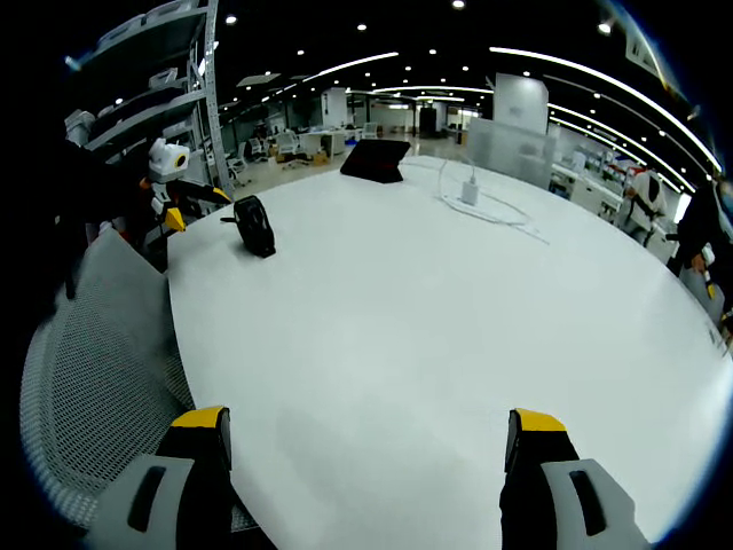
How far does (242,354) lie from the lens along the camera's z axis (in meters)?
0.213

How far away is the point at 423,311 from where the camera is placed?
25.5 centimetres

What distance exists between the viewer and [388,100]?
460.3 cm

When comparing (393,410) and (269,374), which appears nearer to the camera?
(393,410)

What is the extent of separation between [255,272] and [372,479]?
29.0cm

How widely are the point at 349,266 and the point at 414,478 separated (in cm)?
25.4

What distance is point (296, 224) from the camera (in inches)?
16.59

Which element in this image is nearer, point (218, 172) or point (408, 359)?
point (408, 359)

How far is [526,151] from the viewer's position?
81.9 centimetres

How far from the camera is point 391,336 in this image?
0.230m

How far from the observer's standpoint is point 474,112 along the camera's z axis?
4.085 m

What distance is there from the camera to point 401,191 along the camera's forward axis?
0.542 metres

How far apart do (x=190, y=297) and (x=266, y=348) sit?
170 millimetres

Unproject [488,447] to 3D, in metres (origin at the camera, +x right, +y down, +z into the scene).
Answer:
(0.093, 0.120, 0.143)

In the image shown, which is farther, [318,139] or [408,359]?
[318,139]

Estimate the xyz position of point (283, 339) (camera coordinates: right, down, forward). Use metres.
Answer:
(-0.084, 0.048, 0.228)

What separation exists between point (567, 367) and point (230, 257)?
488 mm
